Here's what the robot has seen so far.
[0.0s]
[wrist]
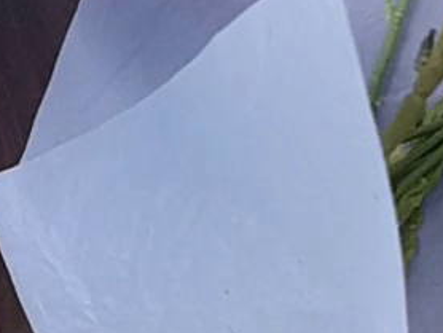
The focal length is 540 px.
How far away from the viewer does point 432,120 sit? 16.8 centimeters
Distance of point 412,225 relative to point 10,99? 26.4 centimeters
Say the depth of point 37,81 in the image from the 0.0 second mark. 31.7 centimeters
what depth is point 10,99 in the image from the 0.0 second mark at 32.8 centimeters
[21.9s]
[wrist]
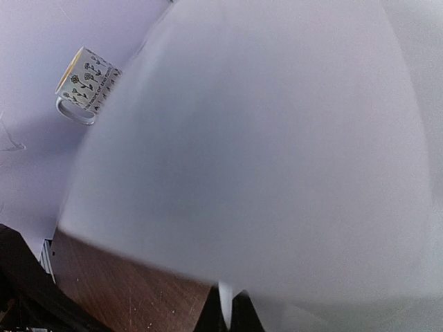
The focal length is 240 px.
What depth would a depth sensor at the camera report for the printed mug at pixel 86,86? 29.2 centimeters
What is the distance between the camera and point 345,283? 12.1 centimeters
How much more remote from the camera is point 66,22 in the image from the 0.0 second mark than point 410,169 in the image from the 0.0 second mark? 16.4 centimeters
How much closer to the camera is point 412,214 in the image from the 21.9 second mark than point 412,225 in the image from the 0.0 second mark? 4.8 centimeters
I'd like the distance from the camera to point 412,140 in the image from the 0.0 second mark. 16.8 centimeters
